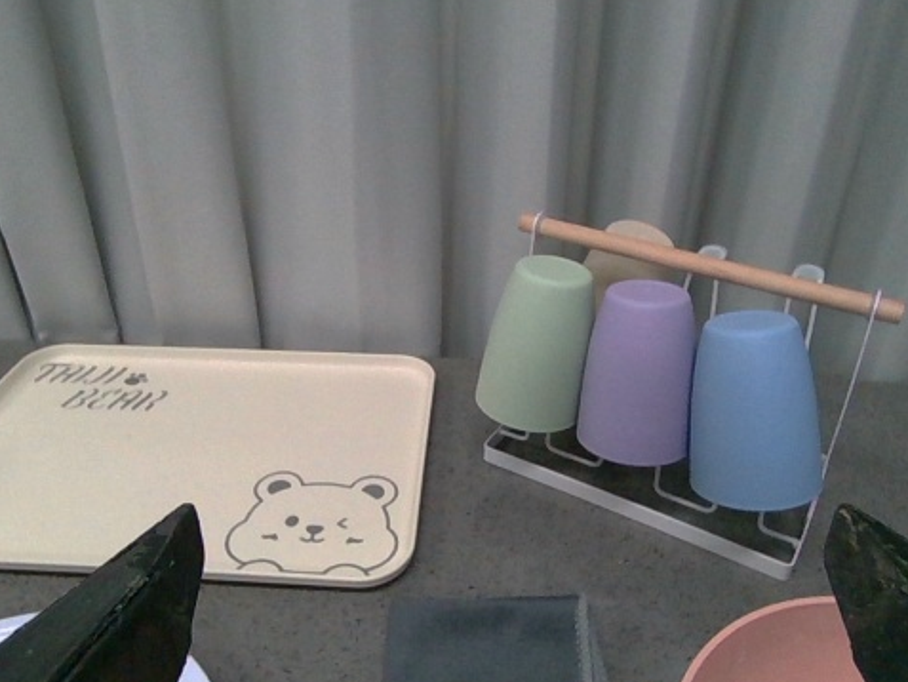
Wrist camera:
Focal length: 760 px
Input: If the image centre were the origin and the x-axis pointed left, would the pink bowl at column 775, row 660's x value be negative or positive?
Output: Negative.
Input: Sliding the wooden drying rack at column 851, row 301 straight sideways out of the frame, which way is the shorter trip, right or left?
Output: Right.
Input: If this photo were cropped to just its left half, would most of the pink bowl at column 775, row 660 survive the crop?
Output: No.
